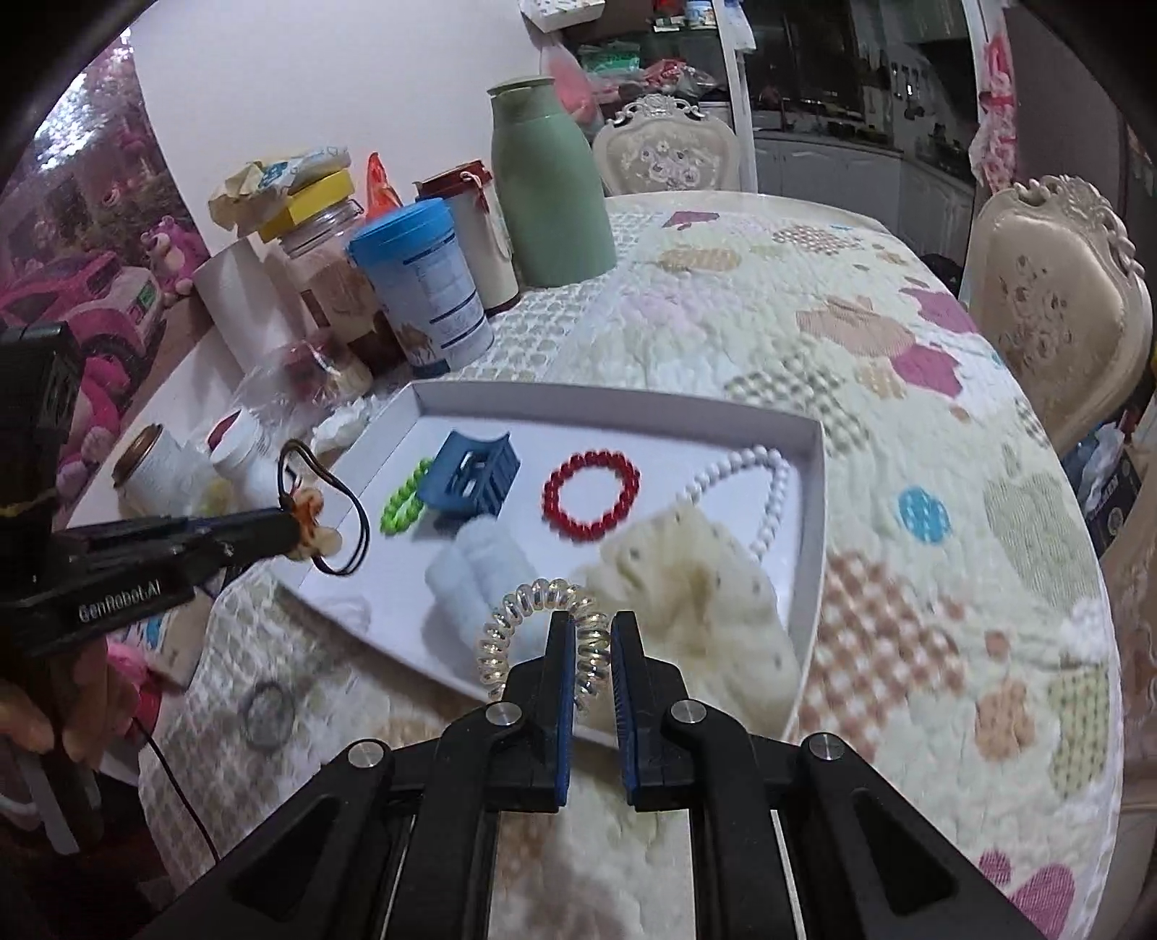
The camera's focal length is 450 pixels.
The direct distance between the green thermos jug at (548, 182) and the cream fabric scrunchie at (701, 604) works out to 48.0 cm.
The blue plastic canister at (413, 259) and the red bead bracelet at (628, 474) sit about 27.9 cm from each other.
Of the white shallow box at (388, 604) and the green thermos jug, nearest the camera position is the white shallow box.
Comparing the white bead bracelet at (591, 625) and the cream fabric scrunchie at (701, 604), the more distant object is the cream fabric scrunchie.
